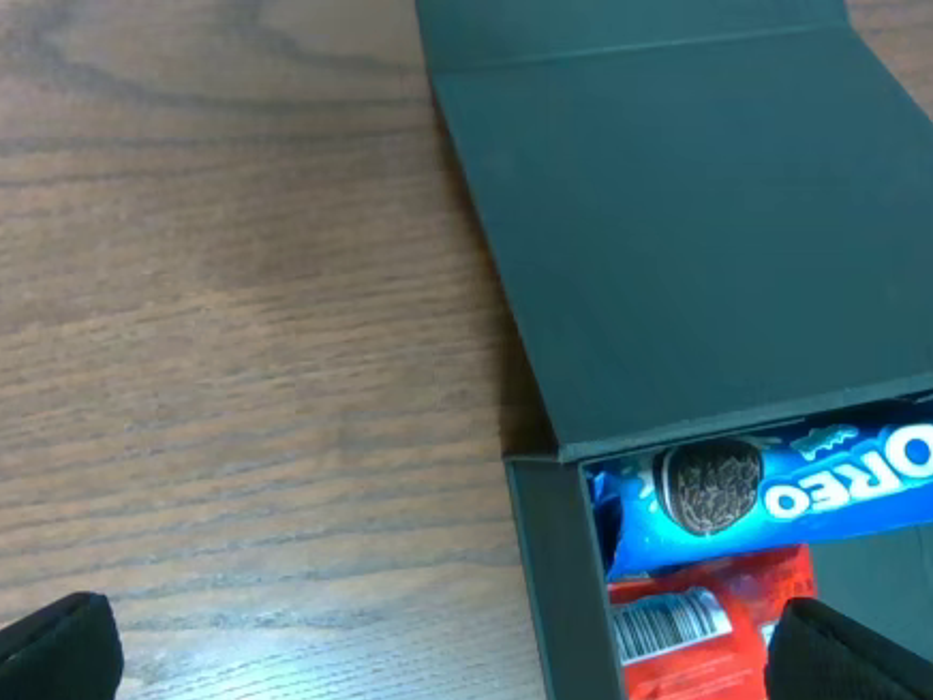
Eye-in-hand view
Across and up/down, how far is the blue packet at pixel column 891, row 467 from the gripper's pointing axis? right: 17.2 cm, then down: 7.0 cm
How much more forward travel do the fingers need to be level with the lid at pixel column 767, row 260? ~16.8 cm
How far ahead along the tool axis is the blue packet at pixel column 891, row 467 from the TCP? ~15.0 cm
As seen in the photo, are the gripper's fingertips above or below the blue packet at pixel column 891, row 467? below
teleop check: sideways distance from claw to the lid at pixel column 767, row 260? right: 11.7 cm
